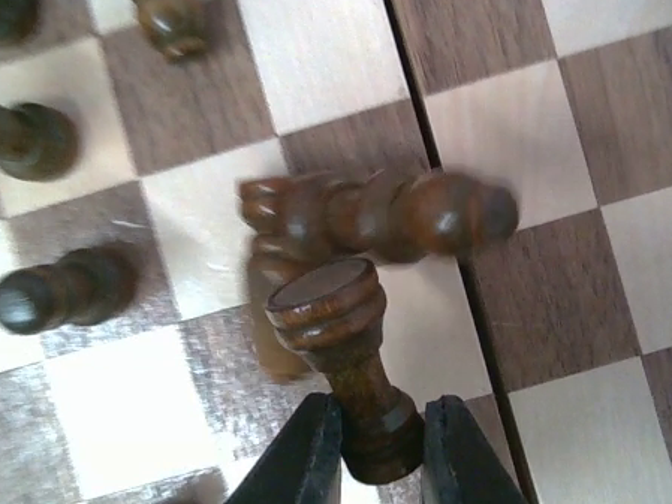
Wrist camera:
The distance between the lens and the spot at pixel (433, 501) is 6.9 centimetres.
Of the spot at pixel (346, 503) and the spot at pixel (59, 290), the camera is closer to the spot at pixel (59, 290).
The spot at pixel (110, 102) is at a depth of 12.1 centimetres.
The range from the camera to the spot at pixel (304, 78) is 11.6 centimetres.
